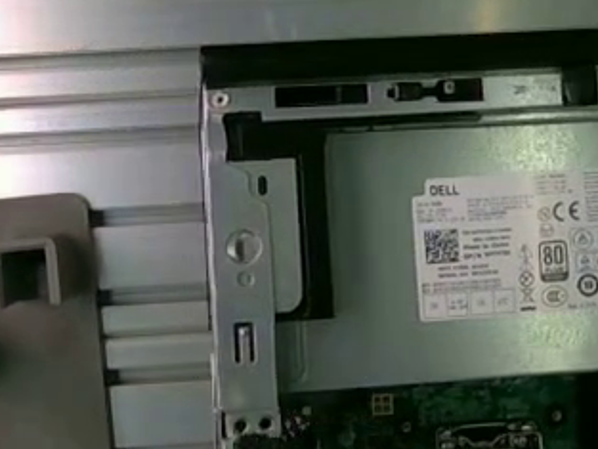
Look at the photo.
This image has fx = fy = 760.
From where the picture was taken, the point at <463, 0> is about 39.2 cm away.
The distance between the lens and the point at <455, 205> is 23.1 cm.
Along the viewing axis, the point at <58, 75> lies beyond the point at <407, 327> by 13.4 cm.
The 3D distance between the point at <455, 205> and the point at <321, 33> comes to 18.0 cm.
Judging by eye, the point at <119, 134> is 37.1 cm from the camera.
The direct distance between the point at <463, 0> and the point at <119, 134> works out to 18.9 cm.
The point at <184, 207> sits 37.6 cm from the camera.
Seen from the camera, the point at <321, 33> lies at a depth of 38.2 cm.
